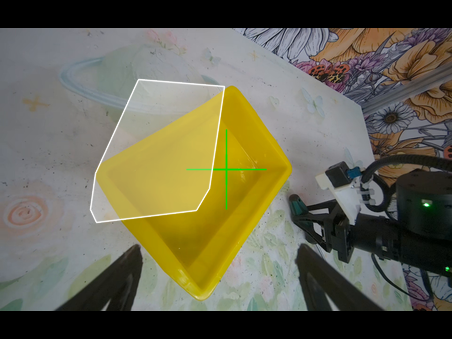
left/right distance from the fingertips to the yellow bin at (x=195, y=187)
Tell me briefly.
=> Roughly 4.0 centimetres left.
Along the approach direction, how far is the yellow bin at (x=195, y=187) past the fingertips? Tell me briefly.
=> Something like 16.7 centimetres.
